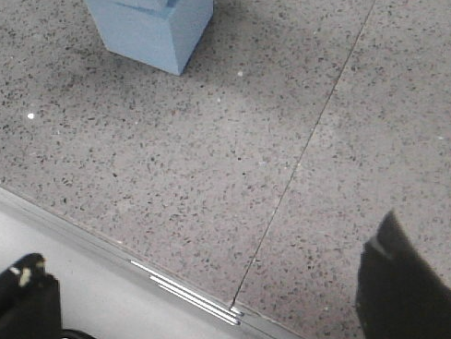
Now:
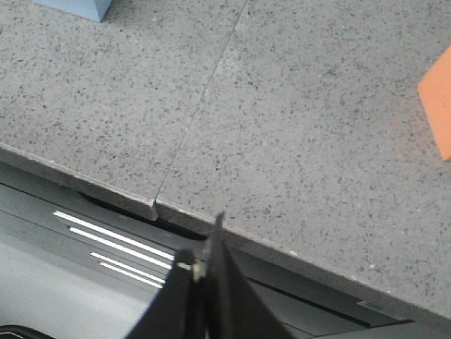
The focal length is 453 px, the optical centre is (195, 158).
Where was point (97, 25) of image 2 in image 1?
[176, 79]
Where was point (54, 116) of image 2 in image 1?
[125, 187]
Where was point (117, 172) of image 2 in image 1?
[191, 261]
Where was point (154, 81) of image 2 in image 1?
[237, 150]
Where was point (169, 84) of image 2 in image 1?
[254, 154]
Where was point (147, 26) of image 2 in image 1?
[231, 82]
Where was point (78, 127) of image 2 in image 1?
[150, 201]
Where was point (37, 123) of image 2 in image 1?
[106, 194]
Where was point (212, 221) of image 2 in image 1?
[302, 336]
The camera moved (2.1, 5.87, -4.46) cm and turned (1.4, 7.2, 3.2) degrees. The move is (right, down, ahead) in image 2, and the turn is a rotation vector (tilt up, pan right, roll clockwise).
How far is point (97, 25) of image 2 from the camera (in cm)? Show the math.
In image 1: (176, 79)
Lens distortion: small
Corrected for the turn = (176, 79) rotated by (-1.4, -7.2, -3.2) degrees = (114, 92)
Parallax in y = 92 − 25 = 67 px
Pixels from centre = 92 − 158 = -66 px
Depth = (focal length × move down − pixels from centre × move ahead) ÷ parallax = (453 × 5.87 − (-66) × (-4.46)) ÷ 67 = (2659.11 − 294.36) ÷ 67 = 2364.75 ÷ 67 = 35.3 cm
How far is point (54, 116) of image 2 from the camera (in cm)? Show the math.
In image 1: (125, 187)
Lens distortion: small
Corrected for the turn = (125, 187) rotated by (-1.4, -7.2, -3.2) degrees = (67, 205)
Parallax in y = 205 − 116 = 89 px
Pixels from centre = 205 − 158 = 47 px
Depth = (focal length × move down − pixels from centre × move ahead) ÷ parallax = (453 × 5.87 − 47 × (-4.46)) ÷ 89 = (2659.11 − (-209.62)) ÷ 89 = 2868.73 ÷ 89 = 32.2 cm
